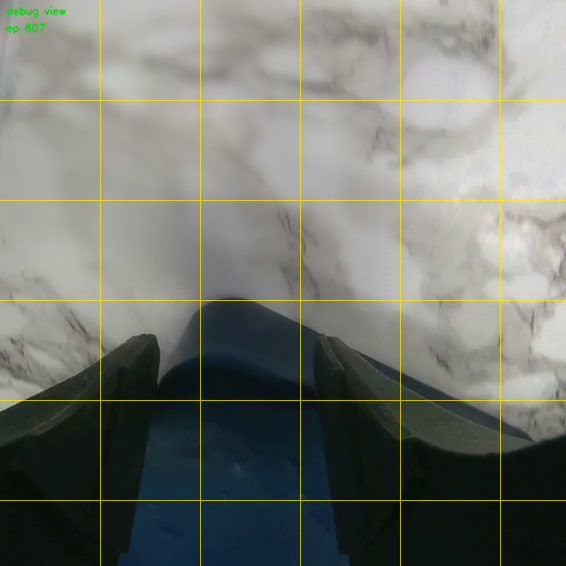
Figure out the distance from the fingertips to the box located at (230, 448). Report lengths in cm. 3.3
